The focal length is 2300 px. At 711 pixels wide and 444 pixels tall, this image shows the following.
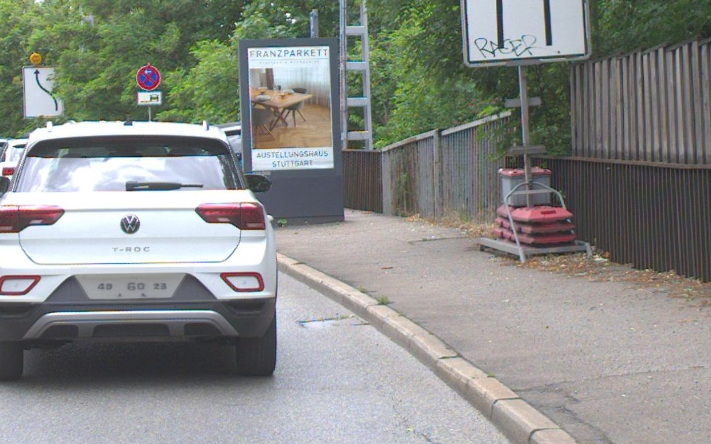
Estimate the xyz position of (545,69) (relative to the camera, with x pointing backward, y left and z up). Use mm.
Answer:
(-24544, -2017, 1614)

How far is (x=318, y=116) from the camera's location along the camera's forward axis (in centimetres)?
3210

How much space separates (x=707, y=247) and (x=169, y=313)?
23.2 ft

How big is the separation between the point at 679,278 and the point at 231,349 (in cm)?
641

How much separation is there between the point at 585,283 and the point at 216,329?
22.6ft

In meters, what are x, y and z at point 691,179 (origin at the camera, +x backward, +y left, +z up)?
(-19.12, -2.77, 0.36)

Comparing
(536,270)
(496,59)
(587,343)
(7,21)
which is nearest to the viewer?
(587,343)

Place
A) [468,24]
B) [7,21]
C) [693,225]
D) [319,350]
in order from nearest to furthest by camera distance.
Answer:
[319,350] < [693,225] < [468,24] < [7,21]

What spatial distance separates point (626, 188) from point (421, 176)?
11.6 m

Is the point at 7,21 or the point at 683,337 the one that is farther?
the point at 7,21

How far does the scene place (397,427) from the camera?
38.5ft

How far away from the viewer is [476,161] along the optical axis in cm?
2947

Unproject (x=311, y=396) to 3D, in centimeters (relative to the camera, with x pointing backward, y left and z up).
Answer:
(-1311, 25, -99)

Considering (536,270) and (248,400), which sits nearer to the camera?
(248,400)

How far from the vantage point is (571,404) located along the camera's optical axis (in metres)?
11.5

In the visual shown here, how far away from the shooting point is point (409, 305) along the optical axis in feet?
59.3

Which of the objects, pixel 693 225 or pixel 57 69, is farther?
pixel 57 69

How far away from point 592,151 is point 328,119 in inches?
376

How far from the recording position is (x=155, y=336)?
42.3ft

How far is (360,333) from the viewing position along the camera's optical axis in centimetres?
1695

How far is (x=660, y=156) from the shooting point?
66.7 feet

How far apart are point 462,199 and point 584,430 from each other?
19.7 metres

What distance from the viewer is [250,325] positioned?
42.1 ft
